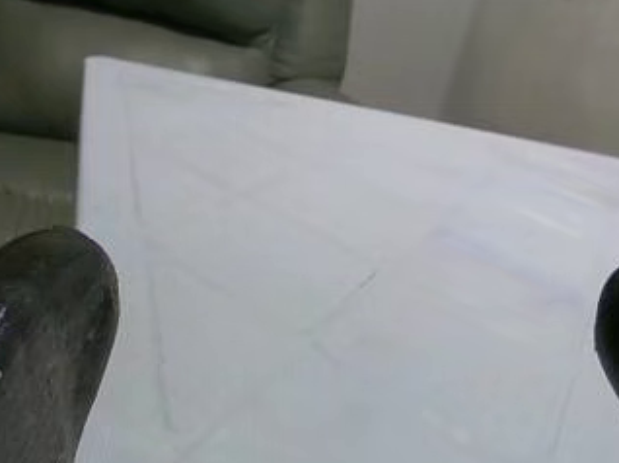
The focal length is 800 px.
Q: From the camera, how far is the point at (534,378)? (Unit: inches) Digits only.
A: 14.8
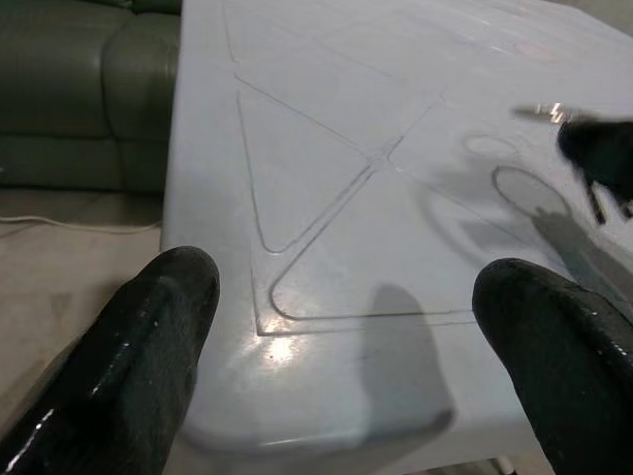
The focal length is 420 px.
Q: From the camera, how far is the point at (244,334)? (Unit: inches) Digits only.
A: 4.7
